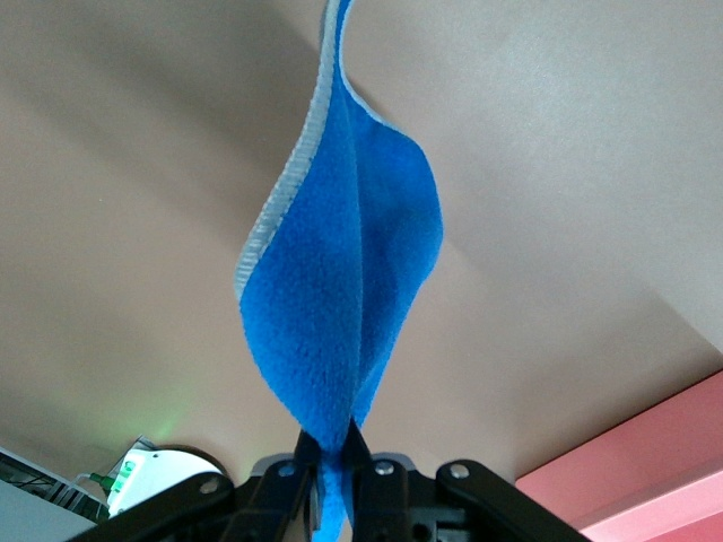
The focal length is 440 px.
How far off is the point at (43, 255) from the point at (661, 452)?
70.4 cm.
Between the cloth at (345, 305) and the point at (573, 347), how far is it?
40.9 cm.
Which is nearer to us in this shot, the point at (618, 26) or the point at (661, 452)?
The point at (618, 26).
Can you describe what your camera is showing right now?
A blue, fuzzy cloth with a pale stitched edge is pinched between my black gripper fingers, and it stretches up out of the top of the view. Behind it is a plain, pale greyish-beige surface. A pink structure is at the lower right, and a white object with a green glow is at the lower left.
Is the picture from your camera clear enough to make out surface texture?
Yes, the view is sharp enough to show the fuzzy pile and the edge stitching, with soft shadows on the pale background.
